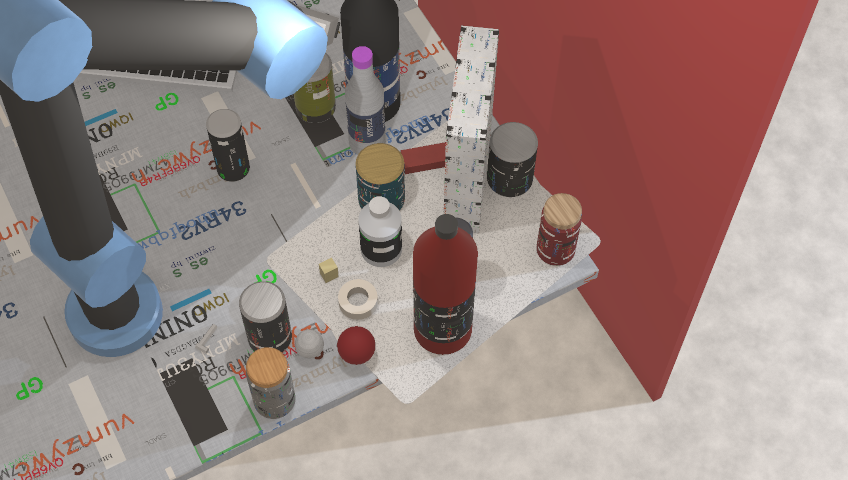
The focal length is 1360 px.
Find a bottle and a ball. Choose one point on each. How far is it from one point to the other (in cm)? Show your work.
Bottle: at (364, 103), depth ≈ 206.6 cm
Ball: at (356, 345), depth ≈ 196.5 cm
Gap across the image ≈ 36.1 cm
Depth gap = 206.6 - 196.5 = 10.1 cm
Total distance = sqrt(gap across the image^2 + depth gap^2) = sqrt(36.1^2 + 10.1^2) = 37.5 cm
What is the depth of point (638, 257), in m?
2.54
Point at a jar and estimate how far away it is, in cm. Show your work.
Pixel: (559, 229)
Edges: (540, 225), (578, 233)
Size in pixels = sqrt((578 - 540)^2 + (233 - 225)^2) = 39 px
Actual size ≈ 5.8 cm
Depth = focal length * actual size / size in pixels = 1360 * 5.8 / 39 = 202.3 cm
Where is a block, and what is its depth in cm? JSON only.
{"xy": [424, 158], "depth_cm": 216.5}
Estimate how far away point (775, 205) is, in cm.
303.7
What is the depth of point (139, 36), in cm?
153.7
